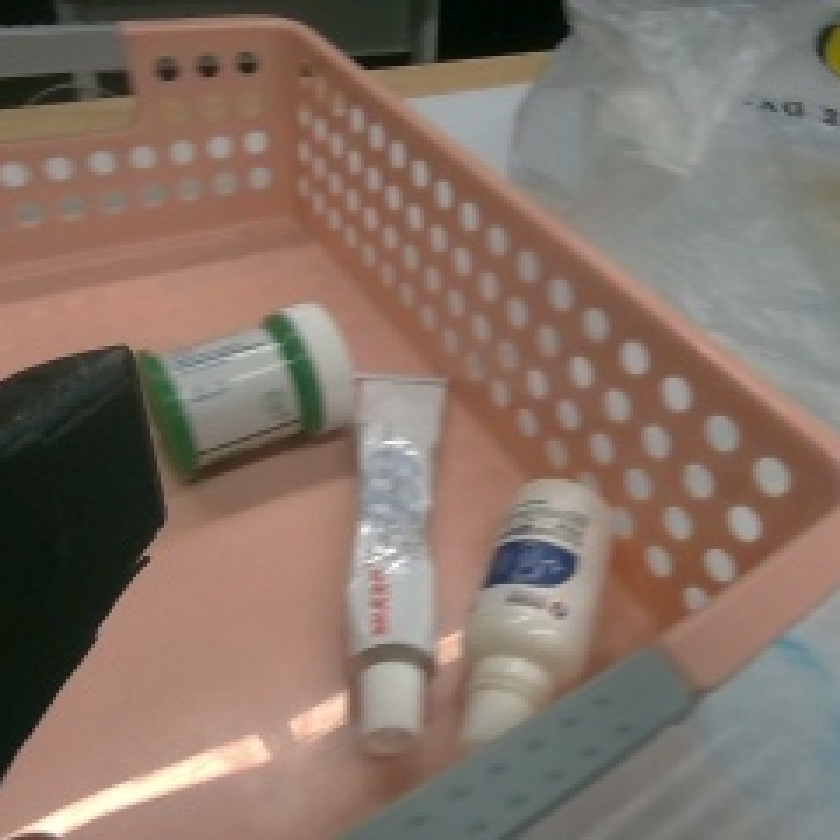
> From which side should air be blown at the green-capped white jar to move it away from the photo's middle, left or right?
right
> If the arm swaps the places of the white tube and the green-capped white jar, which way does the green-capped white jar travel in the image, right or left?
right
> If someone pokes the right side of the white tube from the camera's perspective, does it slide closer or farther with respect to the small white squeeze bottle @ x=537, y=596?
farther
